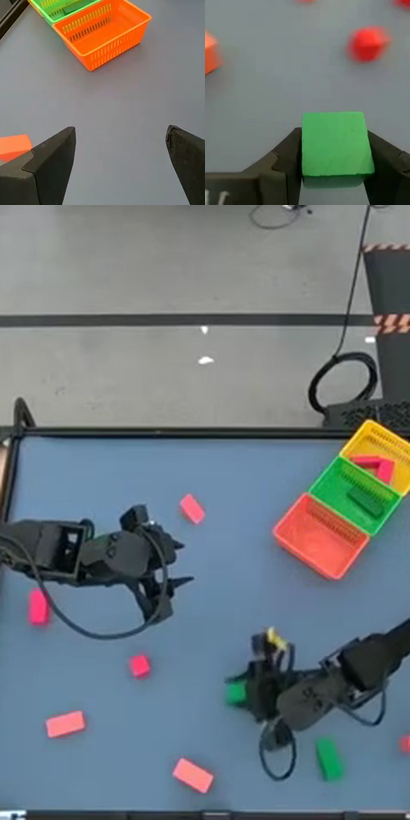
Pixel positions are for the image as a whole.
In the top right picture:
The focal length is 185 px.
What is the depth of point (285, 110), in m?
0.172
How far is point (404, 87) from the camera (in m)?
0.223
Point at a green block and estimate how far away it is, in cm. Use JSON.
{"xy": [337, 144], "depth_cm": 8.3}
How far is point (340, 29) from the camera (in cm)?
26.5
